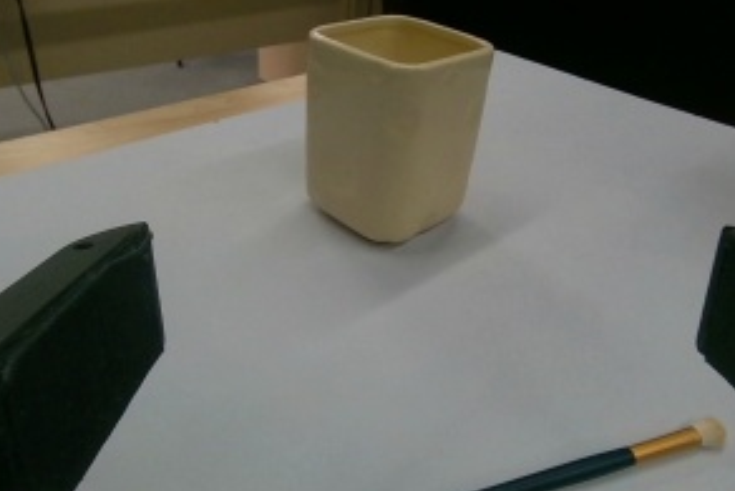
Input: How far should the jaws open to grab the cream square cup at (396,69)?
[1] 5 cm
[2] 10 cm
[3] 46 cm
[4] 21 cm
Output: 2
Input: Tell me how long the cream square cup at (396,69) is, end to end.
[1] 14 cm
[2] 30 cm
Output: 1
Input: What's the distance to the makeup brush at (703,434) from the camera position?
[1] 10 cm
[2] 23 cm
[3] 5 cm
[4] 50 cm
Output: 2
